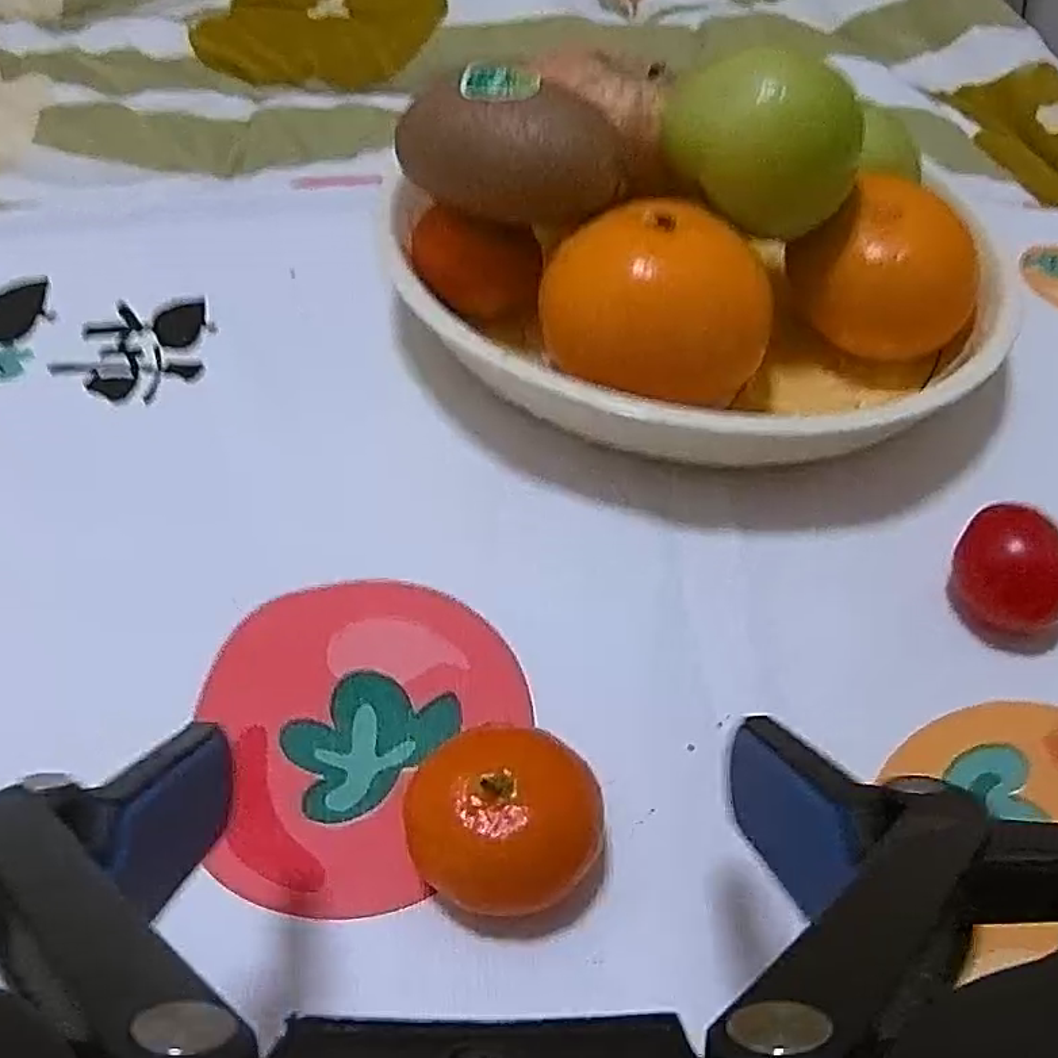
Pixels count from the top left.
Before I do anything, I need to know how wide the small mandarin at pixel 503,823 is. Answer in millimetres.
37 millimetres.

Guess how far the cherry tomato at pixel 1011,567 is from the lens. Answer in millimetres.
217 millimetres.

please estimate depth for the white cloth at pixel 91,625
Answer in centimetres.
23.7 centimetres.

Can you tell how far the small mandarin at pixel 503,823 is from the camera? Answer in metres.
0.173 metres.

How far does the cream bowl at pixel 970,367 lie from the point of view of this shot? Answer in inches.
9.6 inches.

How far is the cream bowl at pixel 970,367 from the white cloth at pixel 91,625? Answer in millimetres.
237 millimetres.

